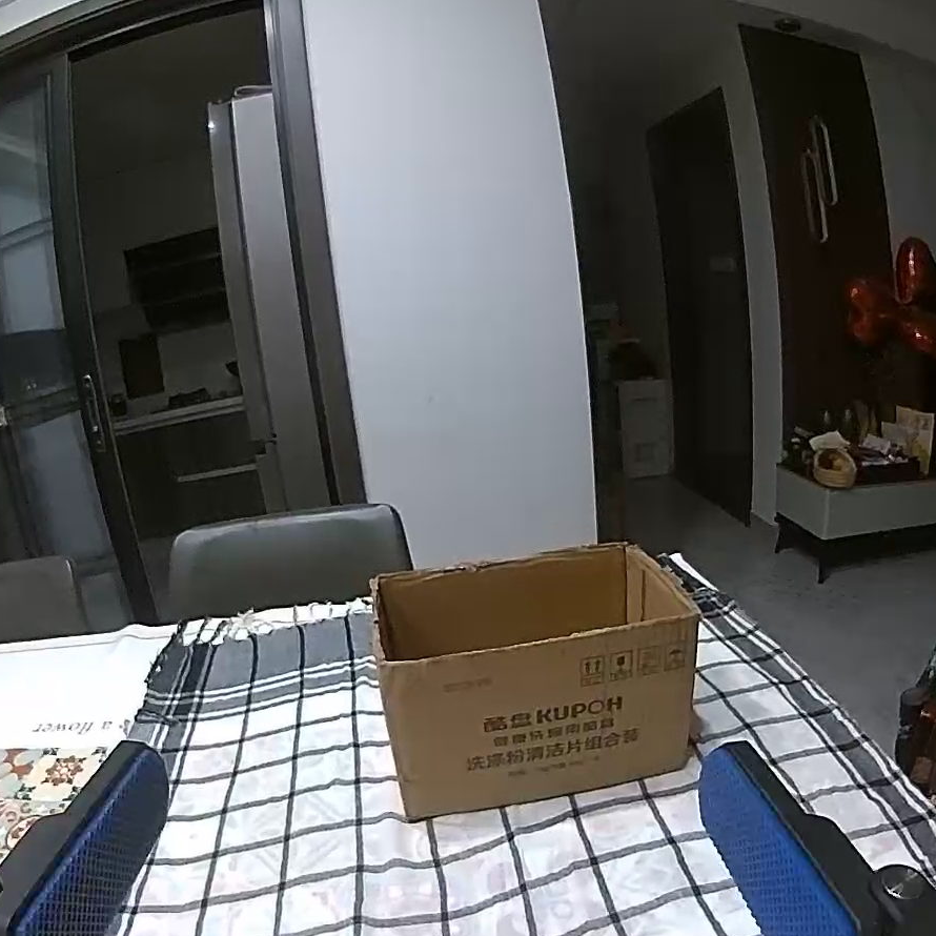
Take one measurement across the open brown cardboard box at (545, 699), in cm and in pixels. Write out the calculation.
True span ≈ 20.5 cm
Edges: (525, 558), (560, 796)
Span in pixels = √((560 − 525)² + (796 − 558)²) = 241 px
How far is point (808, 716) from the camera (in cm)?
51.4
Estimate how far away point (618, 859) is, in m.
0.415
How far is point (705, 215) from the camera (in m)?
2.645
